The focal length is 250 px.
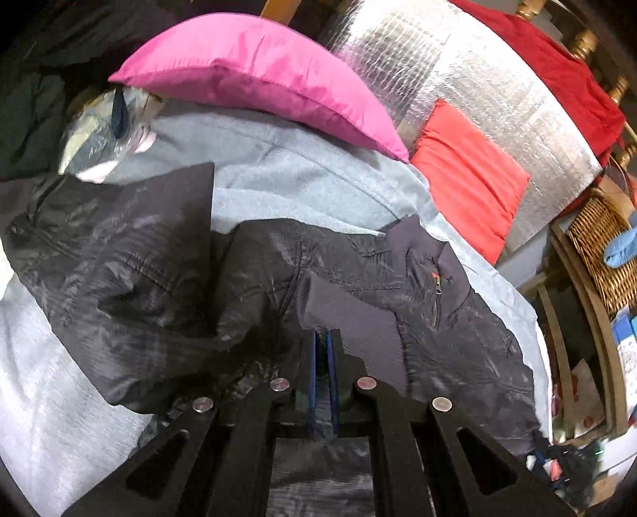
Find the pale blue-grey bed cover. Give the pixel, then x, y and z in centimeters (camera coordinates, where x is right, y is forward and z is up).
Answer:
[299, 175], at (-2.5, 31.0, 13.0)

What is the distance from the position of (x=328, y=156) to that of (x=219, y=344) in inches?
11.18

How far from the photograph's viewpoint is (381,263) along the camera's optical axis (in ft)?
0.97

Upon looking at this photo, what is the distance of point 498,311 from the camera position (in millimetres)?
411

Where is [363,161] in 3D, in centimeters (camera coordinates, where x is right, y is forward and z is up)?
(6.9, 34.4, 17.0)

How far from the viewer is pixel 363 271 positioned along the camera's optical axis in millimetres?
274

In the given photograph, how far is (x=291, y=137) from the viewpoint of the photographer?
303 mm

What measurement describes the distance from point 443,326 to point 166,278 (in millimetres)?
297

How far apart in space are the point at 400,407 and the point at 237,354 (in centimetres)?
11.4

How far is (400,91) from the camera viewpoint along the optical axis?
0.55 meters

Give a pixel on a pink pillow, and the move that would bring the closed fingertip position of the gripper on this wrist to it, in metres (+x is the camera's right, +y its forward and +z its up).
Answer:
[259,84], offset (-0.064, 0.073, 0.240)

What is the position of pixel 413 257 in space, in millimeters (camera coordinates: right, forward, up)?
(130, 317, 22)

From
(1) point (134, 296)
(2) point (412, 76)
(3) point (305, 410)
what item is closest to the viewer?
(3) point (305, 410)

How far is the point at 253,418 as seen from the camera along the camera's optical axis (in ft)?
0.20

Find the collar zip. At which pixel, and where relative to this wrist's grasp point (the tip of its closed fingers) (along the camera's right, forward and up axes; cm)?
(436, 278), offset (16.5, 18.4, 2.7)

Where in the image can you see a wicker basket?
(601,247)

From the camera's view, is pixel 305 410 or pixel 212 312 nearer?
pixel 305 410

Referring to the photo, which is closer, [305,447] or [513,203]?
[305,447]

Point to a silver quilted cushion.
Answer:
(458, 80)

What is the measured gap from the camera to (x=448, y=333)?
271mm

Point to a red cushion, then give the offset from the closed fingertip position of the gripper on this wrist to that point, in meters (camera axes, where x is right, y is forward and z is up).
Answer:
(470,175), offset (0.413, 0.405, 0.300)

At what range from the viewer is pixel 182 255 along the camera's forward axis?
135 millimetres

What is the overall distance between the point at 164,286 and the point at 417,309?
25.5 cm
